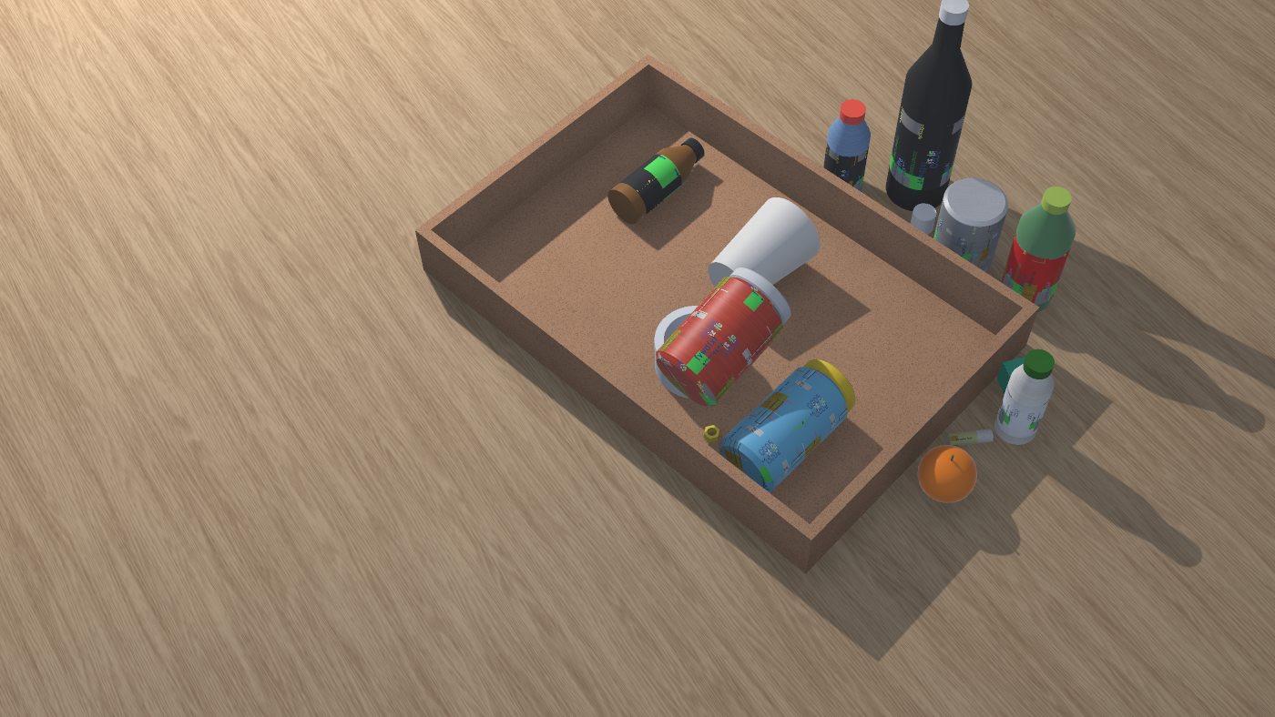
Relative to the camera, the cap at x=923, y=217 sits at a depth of 177cm.
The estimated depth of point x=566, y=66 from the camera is 197cm.
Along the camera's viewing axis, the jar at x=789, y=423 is 154cm out.
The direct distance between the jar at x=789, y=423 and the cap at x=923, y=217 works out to 38cm.
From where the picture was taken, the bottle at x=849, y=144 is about 174cm away.
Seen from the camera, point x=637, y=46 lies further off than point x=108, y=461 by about 37cm.
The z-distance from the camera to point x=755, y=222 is 170cm.
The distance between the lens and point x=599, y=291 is 174cm.
